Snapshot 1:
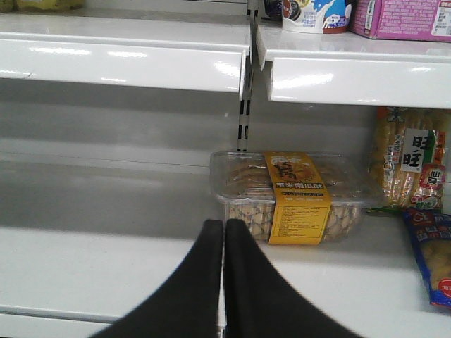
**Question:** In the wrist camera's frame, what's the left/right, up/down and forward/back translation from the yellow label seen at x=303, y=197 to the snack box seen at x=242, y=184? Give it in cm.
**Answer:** left: 7.8; up: 1.4; forward: 3.6

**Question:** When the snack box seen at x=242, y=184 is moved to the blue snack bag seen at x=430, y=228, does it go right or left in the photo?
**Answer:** right

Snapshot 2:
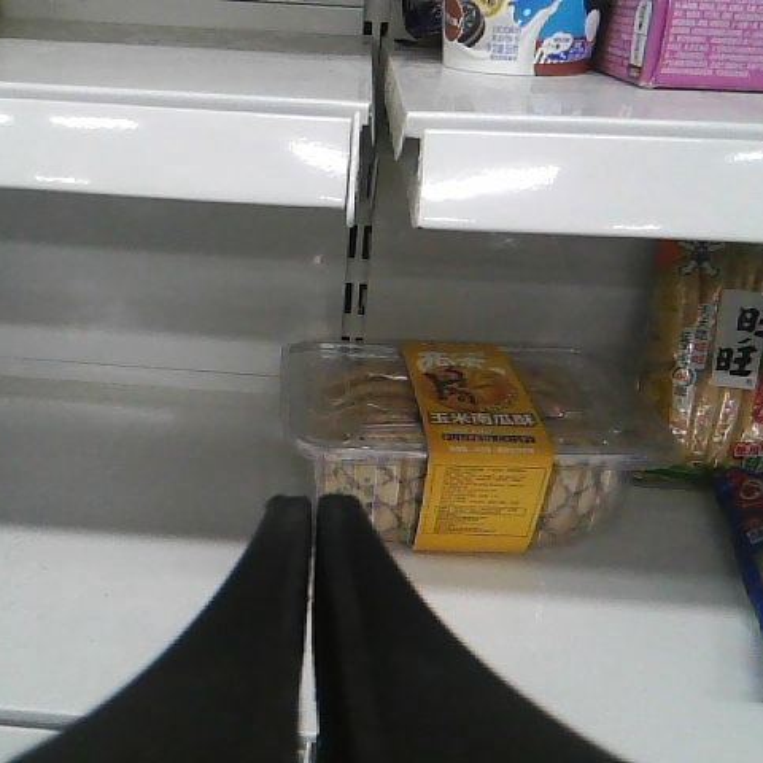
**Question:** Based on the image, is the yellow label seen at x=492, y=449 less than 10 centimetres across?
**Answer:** Yes

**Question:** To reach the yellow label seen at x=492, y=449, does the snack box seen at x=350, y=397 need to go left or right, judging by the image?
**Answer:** right

